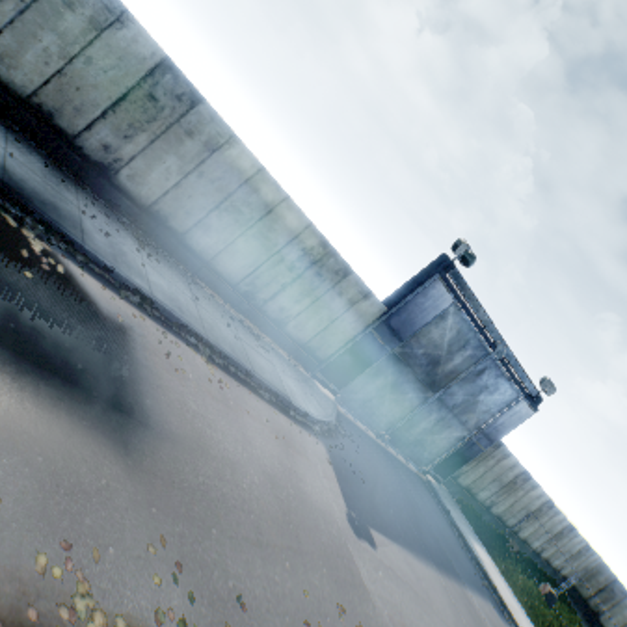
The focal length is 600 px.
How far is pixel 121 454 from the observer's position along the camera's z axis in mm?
8360

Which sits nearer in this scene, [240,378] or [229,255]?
[240,378]

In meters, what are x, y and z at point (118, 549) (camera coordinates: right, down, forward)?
(-2.24, 2.64, 7.11)

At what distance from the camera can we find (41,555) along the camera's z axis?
6.09 meters

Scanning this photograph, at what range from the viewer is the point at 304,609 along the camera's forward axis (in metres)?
10.0

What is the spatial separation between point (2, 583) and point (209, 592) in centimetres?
318

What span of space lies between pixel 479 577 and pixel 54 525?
66.7ft

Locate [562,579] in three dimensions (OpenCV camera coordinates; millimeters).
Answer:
(17495, 18354, 44525)

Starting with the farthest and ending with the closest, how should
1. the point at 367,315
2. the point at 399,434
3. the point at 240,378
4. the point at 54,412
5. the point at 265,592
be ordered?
the point at 399,434
the point at 367,315
the point at 240,378
the point at 265,592
the point at 54,412

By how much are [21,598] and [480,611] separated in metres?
17.8

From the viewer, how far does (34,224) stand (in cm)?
1050

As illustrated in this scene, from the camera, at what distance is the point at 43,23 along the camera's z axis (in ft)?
36.5

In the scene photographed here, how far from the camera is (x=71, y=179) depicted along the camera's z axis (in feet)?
42.8

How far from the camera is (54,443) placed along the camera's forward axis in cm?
730

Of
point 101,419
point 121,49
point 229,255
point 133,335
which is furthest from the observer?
point 229,255

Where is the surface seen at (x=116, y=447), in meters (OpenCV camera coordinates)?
(-2.70, 1.78, 8.36)

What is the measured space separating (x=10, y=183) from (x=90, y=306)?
262cm

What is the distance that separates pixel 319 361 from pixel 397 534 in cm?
581

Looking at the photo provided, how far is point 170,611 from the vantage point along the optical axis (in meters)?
7.23

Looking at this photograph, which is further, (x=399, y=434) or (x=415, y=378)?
(x=399, y=434)

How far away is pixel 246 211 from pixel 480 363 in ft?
41.9

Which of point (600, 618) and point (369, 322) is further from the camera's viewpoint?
point (600, 618)

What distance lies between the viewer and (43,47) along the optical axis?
37.4ft
